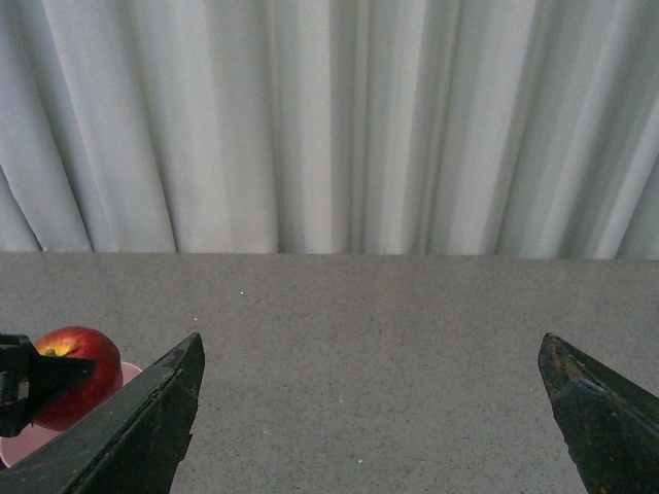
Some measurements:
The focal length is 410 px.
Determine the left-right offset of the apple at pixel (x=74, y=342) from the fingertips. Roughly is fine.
left 199 mm
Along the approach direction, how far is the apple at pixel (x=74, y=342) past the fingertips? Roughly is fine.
153 mm
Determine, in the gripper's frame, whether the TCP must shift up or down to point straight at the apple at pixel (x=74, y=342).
down
